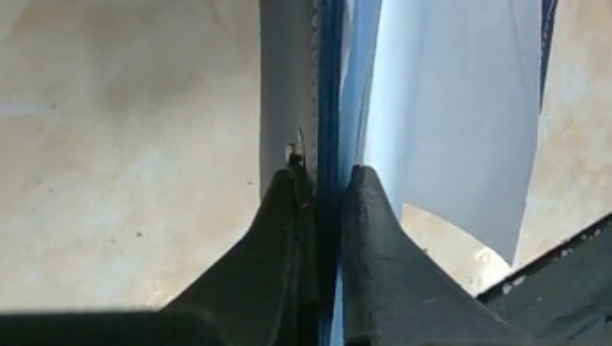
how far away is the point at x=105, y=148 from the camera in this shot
22.1cm.
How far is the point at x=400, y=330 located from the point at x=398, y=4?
6.9cm.
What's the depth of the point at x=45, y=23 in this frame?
19.6cm.
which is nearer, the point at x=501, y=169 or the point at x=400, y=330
The point at x=400, y=330.
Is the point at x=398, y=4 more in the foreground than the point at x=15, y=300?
Yes.
